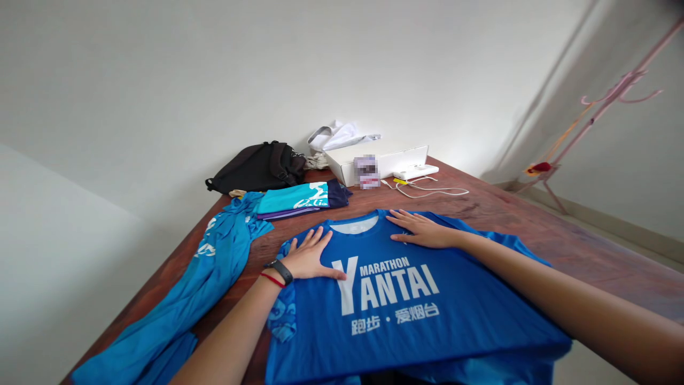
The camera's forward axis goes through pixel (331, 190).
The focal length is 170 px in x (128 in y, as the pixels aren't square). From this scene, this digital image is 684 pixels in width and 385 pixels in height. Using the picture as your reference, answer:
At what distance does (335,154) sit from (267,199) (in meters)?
0.350

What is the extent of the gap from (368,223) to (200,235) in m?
0.541

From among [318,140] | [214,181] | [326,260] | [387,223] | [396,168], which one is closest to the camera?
[326,260]

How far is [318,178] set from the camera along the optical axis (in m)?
0.795

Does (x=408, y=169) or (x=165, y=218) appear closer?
(x=408, y=169)

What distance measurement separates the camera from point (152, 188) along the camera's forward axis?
117.5cm

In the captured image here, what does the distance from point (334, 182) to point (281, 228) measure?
293 millimetres

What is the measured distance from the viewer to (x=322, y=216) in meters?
0.514

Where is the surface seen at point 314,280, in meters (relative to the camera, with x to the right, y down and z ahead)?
(-0.035, 0.245, 0.339)

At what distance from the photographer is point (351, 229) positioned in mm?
443

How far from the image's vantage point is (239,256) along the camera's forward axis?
41.4 centimetres

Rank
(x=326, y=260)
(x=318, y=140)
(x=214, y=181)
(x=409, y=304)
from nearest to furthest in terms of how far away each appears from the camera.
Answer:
1. (x=409, y=304)
2. (x=326, y=260)
3. (x=214, y=181)
4. (x=318, y=140)

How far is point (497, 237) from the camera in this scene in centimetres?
35.1

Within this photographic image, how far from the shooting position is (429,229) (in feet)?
1.147

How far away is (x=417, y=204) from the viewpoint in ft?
1.601

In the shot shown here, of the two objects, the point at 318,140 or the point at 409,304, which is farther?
the point at 318,140

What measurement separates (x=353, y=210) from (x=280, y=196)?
263 millimetres

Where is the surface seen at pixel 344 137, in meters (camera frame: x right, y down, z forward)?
(0.068, -0.348, 0.830)

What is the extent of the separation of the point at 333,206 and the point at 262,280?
310 mm

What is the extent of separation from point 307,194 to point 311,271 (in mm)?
309

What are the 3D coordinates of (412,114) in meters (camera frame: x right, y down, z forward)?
(0.425, -0.517, 0.859)

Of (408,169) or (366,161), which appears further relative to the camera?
(408,169)

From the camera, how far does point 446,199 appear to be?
1.605 ft
